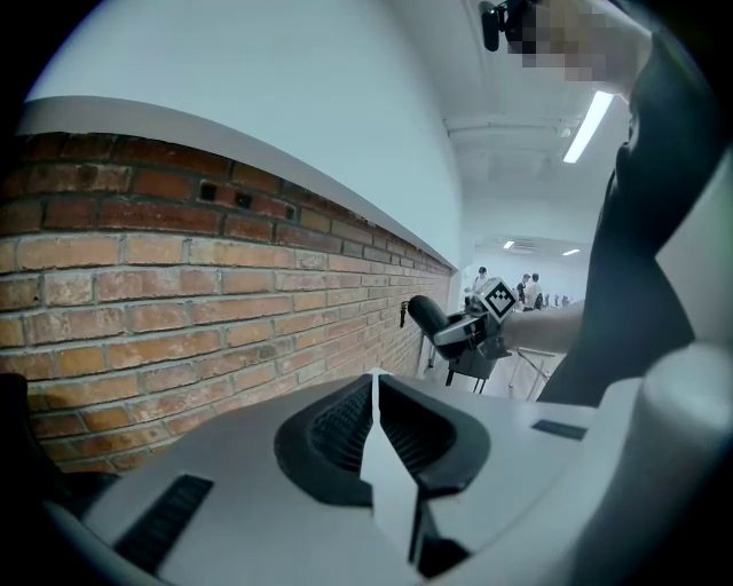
i need the depth for pixel [235, 221]
=> 29.3 cm
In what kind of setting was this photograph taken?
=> It was taken indoors, in a large room with a white ceiling.
Which is more close to camera, pixel [462, 163] or the point at [426, 311]?
=> the point at [426, 311]
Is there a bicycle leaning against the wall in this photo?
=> No, there is no bicycle in view.
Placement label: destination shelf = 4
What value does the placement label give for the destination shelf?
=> Shelf 4
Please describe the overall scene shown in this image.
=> The view is a wide-angle one with a pale device and black gripping parts in the foreground, beside a wall that is brick below and plain above. A person in dark clothing stands close by on the right, with a device bearing a black-and-white square marker near the hand. Several other people can be seen in the distance under ceiling lights.
